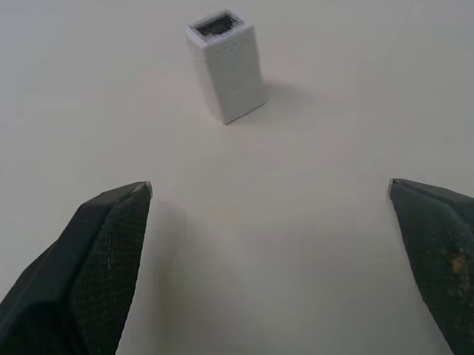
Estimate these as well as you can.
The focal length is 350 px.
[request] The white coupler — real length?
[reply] 3.7 centimetres
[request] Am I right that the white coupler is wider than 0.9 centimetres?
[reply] yes
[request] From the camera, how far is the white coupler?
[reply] 11.6 centimetres
